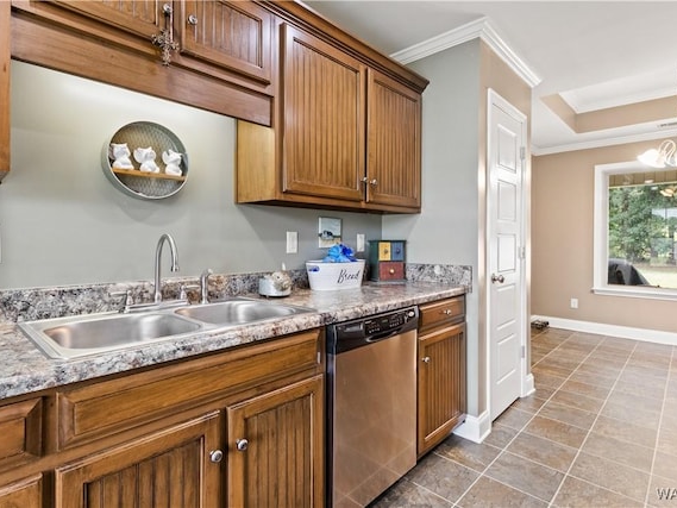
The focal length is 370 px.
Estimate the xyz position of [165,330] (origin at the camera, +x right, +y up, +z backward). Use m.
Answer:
(-0.67, -0.30, -1.40)

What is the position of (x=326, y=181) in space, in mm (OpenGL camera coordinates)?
(-64, 373, -1874)

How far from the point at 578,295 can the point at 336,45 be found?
4.66 metres

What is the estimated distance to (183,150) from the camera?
5.39 feet

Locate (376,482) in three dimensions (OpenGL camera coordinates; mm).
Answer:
(167, -1015, -1627)

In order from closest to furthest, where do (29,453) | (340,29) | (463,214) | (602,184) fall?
(29,453), (340,29), (463,214), (602,184)

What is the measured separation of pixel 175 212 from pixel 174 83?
548mm

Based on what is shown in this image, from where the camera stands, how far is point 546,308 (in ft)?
17.0

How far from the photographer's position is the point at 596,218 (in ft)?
15.5

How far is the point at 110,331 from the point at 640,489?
8.18 feet

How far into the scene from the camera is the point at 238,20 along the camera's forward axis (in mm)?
1484

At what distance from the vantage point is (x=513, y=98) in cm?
270

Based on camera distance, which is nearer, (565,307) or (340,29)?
(340,29)

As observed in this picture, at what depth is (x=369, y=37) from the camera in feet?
7.66

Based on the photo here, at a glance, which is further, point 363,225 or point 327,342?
point 363,225

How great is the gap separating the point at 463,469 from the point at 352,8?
8.38 feet

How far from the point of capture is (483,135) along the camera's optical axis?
230cm

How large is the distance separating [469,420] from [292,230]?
1592 mm

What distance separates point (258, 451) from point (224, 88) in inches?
53.4

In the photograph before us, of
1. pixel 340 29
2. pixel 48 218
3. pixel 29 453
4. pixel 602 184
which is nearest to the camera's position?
pixel 29 453

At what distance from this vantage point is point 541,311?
5210 millimetres

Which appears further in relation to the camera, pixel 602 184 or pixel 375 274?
pixel 602 184

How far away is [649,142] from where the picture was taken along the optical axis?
440 cm
